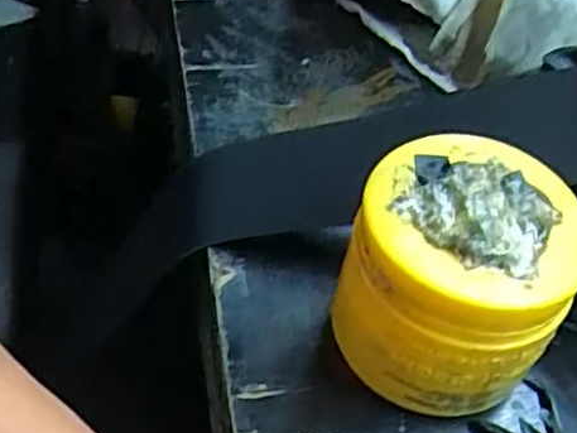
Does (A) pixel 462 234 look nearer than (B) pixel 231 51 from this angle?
Yes

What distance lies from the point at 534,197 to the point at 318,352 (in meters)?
0.125

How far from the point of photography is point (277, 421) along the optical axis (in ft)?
1.107

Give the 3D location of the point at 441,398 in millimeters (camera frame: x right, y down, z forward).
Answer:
(64, 77, 324)

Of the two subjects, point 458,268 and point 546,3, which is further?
point 546,3

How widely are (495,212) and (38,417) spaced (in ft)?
0.608

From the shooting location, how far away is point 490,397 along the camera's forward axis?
329 mm

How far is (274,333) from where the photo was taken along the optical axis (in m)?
0.373

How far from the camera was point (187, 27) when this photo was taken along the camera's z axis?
1.737 feet

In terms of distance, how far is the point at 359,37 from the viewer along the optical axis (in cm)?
52.3

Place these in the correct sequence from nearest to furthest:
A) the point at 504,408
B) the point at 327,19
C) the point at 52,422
the point at 52,422
the point at 504,408
the point at 327,19

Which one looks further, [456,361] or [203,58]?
[203,58]

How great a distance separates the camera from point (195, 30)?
525 millimetres

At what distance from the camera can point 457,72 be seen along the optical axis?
0.497 metres

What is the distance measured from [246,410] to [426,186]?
5.05 inches

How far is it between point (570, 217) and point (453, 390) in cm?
8.5

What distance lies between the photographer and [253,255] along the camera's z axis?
0.398m

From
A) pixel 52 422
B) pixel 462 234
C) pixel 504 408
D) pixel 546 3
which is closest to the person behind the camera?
pixel 52 422

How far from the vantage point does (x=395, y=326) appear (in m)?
0.305

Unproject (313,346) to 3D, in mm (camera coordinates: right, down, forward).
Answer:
(12, 63, 369)

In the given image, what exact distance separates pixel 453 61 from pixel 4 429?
360mm

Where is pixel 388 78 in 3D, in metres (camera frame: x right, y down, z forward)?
(0.066, -0.091, 0.499)
